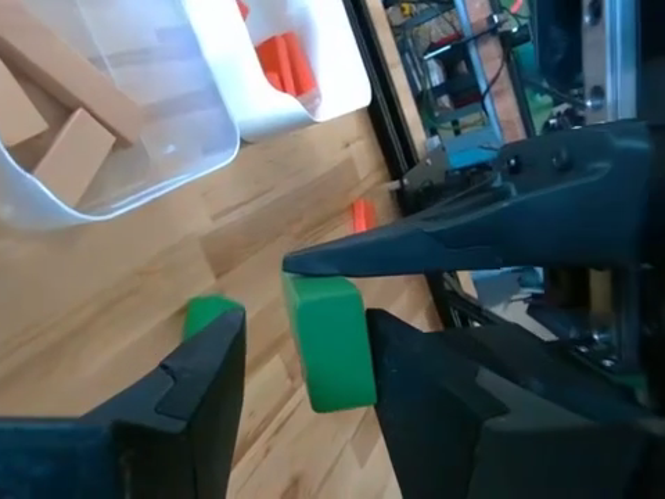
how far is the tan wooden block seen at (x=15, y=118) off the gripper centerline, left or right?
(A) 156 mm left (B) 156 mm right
(A) 156 mm left

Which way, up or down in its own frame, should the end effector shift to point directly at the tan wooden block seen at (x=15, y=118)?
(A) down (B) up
(B) up

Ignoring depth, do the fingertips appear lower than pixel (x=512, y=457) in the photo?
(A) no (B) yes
(A) no

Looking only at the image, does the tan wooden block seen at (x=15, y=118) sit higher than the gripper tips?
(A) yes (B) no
(A) yes

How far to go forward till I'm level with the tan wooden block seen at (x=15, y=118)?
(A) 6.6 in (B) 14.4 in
(A) 6.6 in

